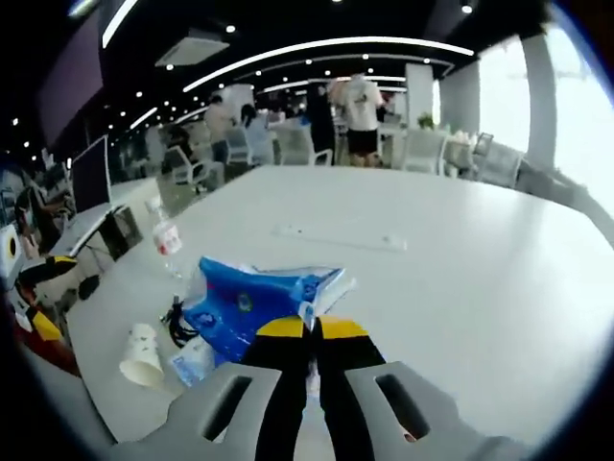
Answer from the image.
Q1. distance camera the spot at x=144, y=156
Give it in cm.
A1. 362.1 centimetres.

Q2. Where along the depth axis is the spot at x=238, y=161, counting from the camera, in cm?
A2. 265.2 centimetres.

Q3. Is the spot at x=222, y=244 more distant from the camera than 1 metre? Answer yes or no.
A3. No.

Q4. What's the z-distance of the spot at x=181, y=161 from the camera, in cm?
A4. 209.1 centimetres.

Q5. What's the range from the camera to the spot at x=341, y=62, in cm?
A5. 417.4 centimetres.

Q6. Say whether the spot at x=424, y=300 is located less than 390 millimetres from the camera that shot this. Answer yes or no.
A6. Yes.

